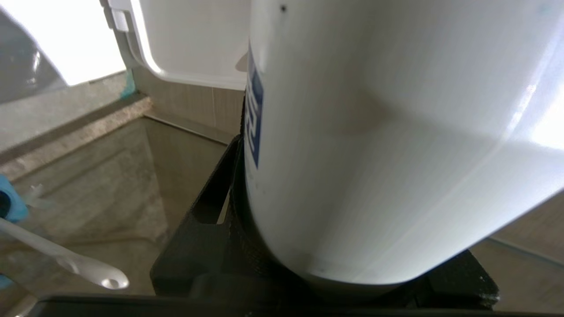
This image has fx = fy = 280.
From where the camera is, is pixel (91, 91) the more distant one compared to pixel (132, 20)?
yes
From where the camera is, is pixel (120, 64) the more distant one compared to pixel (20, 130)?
no
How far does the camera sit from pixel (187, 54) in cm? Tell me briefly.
Estimated at 27.8 centimetres.
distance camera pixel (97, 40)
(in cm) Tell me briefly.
28.2 centimetres.
